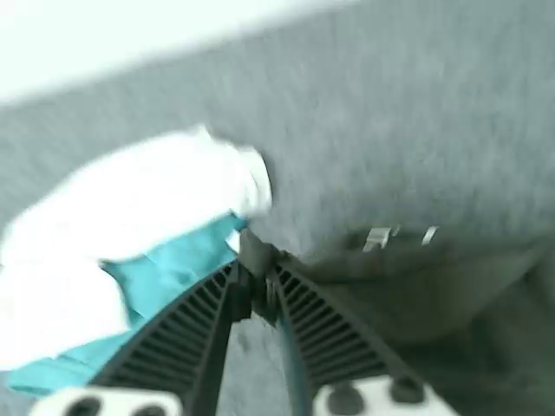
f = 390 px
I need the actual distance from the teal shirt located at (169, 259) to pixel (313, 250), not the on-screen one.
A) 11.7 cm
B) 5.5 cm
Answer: A) 11.7 cm
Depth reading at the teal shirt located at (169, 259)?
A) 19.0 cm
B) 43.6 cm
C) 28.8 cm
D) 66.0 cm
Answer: C) 28.8 cm
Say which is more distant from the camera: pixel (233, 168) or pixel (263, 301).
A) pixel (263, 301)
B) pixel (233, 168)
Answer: B) pixel (233, 168)
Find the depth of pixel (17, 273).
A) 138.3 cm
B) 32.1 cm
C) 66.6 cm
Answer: B) 32.1 cm
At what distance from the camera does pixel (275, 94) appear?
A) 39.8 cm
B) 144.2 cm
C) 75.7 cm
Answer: A) 39.8 cm
